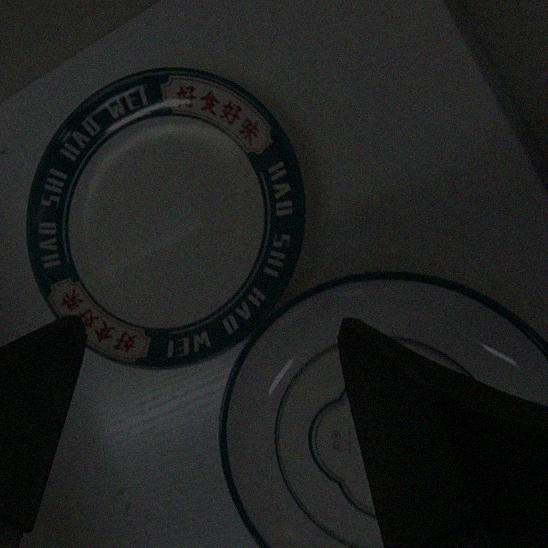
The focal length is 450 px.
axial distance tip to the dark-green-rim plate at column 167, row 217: 12.2 centimetres
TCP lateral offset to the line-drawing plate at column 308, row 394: right: 5.1 centimetres
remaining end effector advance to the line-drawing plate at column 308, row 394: 2.7 centimetres
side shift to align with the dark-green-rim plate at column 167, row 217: left: 3.2 centimetres
